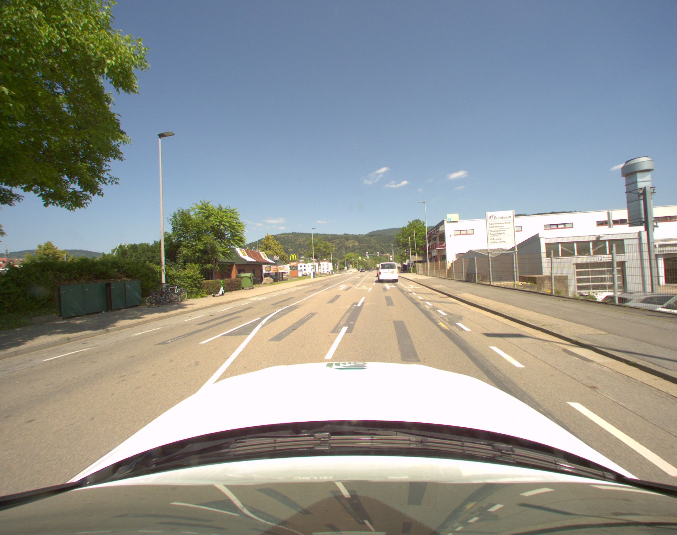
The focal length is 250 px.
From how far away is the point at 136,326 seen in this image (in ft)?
28.9

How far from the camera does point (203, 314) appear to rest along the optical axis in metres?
10.2

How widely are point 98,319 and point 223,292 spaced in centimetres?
824

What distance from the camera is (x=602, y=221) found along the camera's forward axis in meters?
45.0

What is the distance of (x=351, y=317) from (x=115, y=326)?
7724mm

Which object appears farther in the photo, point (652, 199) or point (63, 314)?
point (652, 199)

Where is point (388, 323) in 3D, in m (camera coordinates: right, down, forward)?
(1.20, 1.50, 6.71)

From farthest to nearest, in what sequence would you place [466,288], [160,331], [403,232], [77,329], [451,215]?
[403,232]
[451,215]
[466,288]
[77,329]
[160,331]

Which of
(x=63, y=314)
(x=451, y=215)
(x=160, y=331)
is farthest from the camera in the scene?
(x=451, y=215)

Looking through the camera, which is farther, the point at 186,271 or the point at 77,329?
the point at 186,271

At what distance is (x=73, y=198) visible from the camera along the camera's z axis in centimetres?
1003

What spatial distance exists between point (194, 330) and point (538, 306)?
33.0 feet

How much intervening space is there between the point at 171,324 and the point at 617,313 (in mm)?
12721

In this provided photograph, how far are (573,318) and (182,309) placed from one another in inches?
551

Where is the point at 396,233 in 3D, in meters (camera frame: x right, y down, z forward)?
(11.41, -6.71, 53.94)

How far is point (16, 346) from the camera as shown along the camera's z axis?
6.23 metres

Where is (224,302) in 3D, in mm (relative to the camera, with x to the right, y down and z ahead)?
(-6525, 1987, 13895)

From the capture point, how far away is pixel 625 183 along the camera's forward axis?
59.6 feet

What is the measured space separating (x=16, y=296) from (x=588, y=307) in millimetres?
17096

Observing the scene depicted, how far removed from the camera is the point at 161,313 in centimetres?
1058

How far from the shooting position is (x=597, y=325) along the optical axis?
537 cm

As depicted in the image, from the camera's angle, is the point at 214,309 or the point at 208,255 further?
the point at 208,255

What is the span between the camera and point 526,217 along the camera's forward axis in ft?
139
